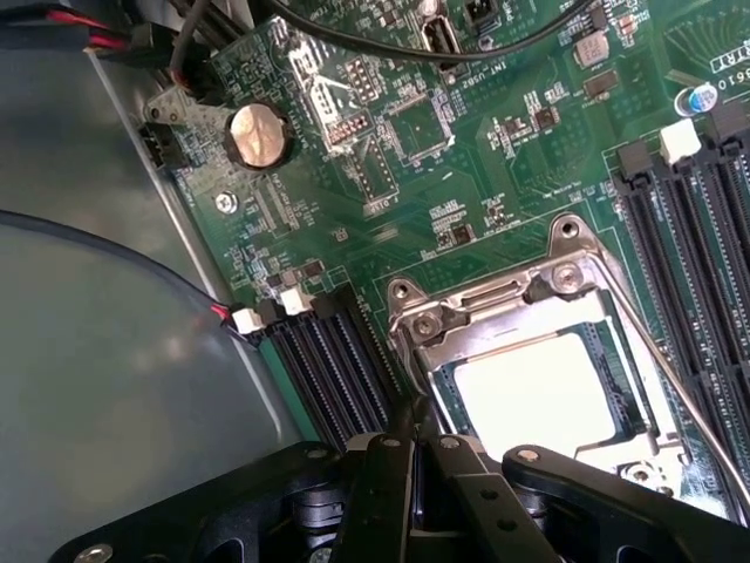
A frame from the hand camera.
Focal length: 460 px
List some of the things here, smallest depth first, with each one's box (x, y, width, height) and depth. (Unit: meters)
1. black cable: [264, 0, 329, 63]; 0.114 m
2. blue capacitor: [675, 82, 43, 35]; 0.116 m
3. black cable: [0, 209, 229, 101]; 0.116 m
4. black cable: [169, 0, 42, 83]; 0.125 m
5. silver screw: [552, 263, 33, 31]; 0.138 m
6. green motherboard: [145, 0, 605, 348]; 0.145 m
7. silver screw: [414, 314, 24, 24]; 0.155 m
8. silver screw: [214, 191, 25, 24]; 0.167 m

